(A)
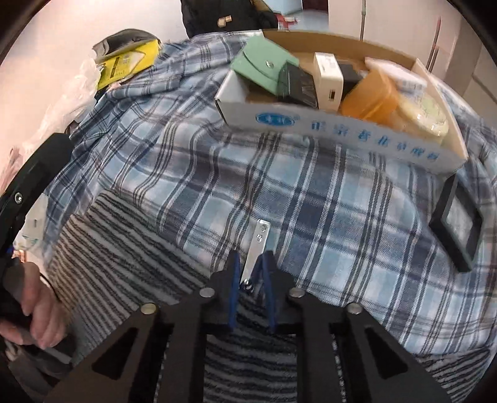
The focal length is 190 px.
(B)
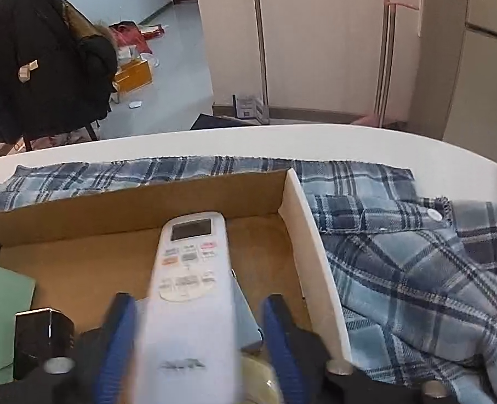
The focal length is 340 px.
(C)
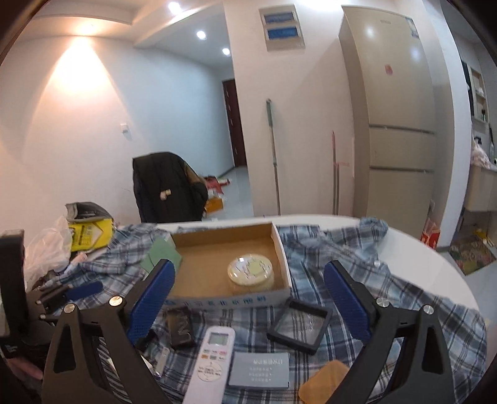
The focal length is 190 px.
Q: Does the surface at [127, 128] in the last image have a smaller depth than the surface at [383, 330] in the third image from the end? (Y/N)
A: N
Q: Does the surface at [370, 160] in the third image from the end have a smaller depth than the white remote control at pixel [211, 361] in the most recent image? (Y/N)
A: Y
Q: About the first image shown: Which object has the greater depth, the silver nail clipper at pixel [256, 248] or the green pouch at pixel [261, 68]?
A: The green pouch
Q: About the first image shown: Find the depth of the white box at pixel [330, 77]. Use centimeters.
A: Approx. 12.2 cm
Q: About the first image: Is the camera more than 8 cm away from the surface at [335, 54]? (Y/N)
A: Y
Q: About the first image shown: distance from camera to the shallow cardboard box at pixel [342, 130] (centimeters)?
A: Approx. 12.6 cm
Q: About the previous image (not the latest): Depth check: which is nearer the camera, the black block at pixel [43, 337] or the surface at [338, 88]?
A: The black block at pixel [43, 337]
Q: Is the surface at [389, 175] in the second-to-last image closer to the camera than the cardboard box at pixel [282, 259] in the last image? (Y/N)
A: Y
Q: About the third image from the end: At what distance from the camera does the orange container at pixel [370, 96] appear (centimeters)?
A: Approx. 11.0 cm
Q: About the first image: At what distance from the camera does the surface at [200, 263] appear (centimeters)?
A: Approx. 13.3 cm
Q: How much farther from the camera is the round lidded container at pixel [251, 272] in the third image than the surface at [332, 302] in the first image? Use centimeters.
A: 16.2 cm
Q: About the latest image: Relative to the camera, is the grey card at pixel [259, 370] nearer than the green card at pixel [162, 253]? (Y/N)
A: Y
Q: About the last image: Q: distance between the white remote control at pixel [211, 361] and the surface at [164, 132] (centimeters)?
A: Approx. 267.2 cm
